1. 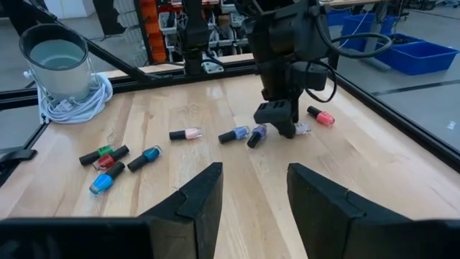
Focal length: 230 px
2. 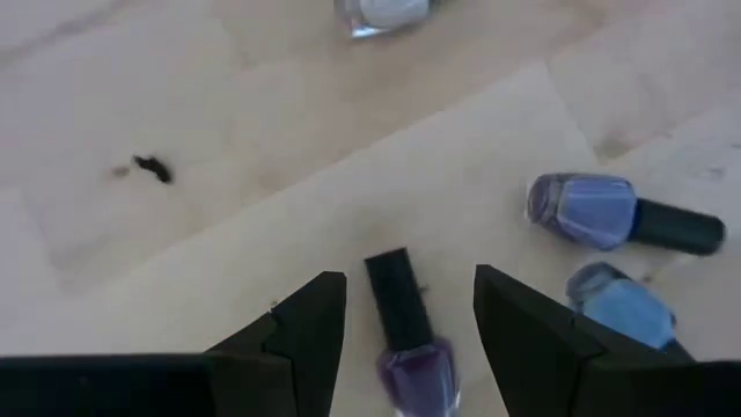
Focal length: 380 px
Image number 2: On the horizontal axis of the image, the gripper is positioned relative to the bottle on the left.
